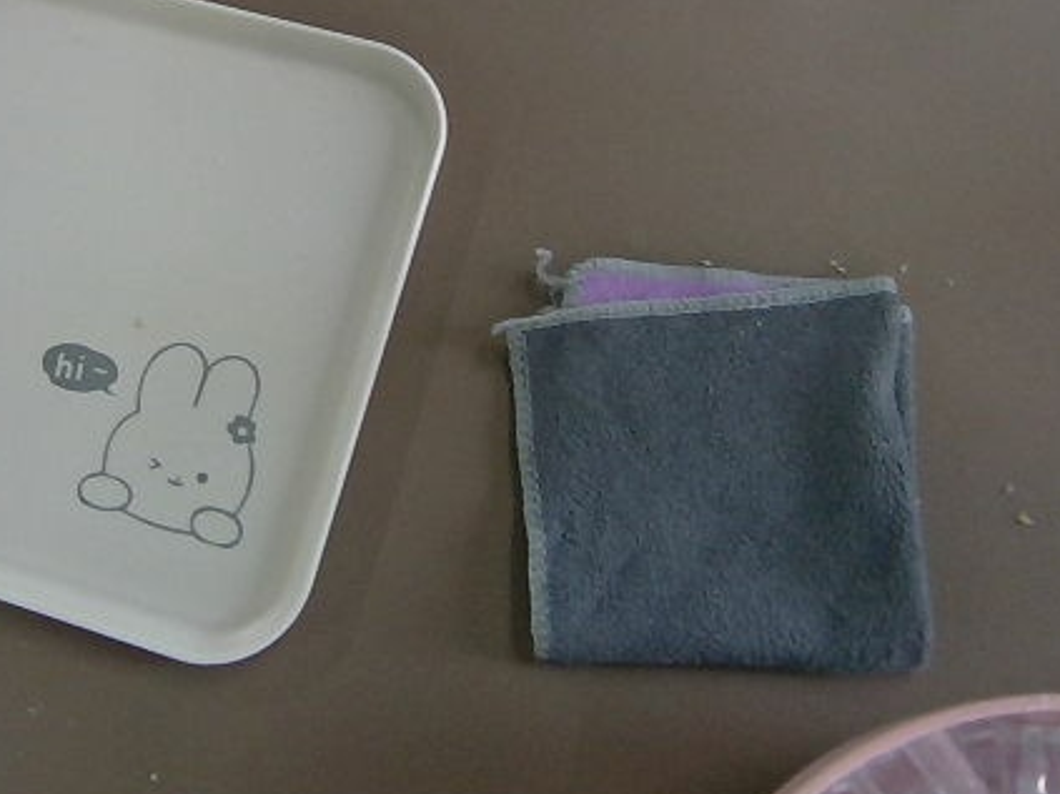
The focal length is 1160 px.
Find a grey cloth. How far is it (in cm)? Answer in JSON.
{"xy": [715, 442], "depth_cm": 37.6}
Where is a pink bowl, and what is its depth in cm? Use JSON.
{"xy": [1038, 762], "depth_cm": 29.1}
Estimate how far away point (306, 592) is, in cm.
37.5
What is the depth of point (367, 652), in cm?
38.0
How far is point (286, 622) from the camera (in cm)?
37.5
